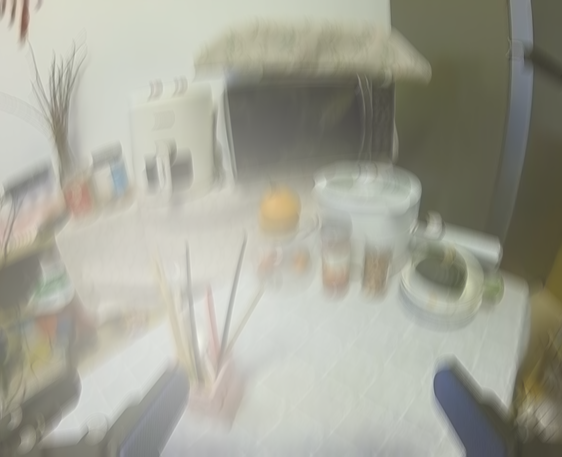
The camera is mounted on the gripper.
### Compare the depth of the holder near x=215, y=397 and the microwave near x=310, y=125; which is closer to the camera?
The holder.

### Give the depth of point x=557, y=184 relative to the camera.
Approx. 58.5 cm.

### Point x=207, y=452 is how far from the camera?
Approx. 30.3 cm.

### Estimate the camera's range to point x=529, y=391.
Approx. 41.2 cm.

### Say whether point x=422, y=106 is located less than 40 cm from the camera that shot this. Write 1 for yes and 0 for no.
0

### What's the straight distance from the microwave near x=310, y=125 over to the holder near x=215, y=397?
Approx. 62.9 cm.

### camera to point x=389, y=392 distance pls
Approx. 35.9 cm.

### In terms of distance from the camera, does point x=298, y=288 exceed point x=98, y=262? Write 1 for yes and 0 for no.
0

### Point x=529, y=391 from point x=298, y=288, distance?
Approx. 60.9 cm.

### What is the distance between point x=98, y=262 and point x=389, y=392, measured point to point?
Approx. 81.1 cm.

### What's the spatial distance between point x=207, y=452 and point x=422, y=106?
Approx. 105.8 cm.

